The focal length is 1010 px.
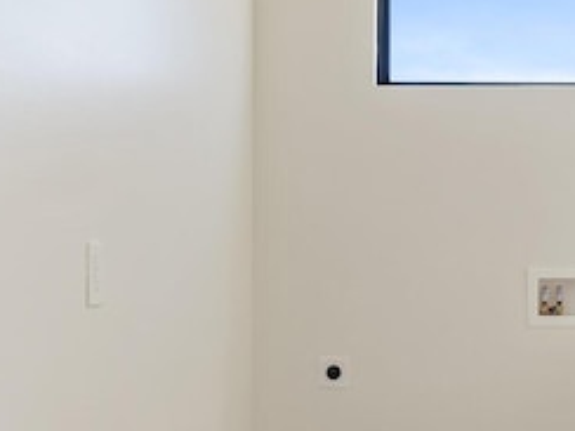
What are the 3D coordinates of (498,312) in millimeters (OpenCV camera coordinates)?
(728, 334, 3413)

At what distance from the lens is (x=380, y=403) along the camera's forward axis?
3.46m

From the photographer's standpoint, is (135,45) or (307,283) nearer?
(135,45)

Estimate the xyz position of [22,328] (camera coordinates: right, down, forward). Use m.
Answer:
(-0.38, 0.17, 1.54)

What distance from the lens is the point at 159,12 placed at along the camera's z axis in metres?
2.36

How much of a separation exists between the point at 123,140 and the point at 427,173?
160 cm

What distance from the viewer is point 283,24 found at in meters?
3.55

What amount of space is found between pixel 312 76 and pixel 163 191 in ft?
4.19

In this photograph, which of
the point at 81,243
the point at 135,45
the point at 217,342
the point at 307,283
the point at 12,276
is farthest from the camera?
the point at 307,283

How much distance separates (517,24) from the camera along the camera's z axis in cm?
358

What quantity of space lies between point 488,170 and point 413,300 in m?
0.52

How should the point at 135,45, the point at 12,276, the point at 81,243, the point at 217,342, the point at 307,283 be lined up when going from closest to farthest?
the point at 12,276 → the point at 81,243 → the point at 135,45 → the point at 217,342 → the point at 307,283

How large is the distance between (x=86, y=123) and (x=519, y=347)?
202 centimetres

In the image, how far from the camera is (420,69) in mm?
3601

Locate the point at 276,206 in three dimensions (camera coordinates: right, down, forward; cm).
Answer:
(-3, -3, 353)

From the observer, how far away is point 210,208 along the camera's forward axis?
2879 mm

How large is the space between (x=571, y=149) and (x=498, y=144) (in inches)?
10.0

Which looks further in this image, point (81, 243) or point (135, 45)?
point (135, 45)

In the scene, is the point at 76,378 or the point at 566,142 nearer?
the point at 76,378

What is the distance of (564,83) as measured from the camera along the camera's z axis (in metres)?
3.47

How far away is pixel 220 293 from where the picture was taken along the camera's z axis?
3005 mm

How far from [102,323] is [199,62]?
1.03 m

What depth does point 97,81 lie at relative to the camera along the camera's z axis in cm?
191
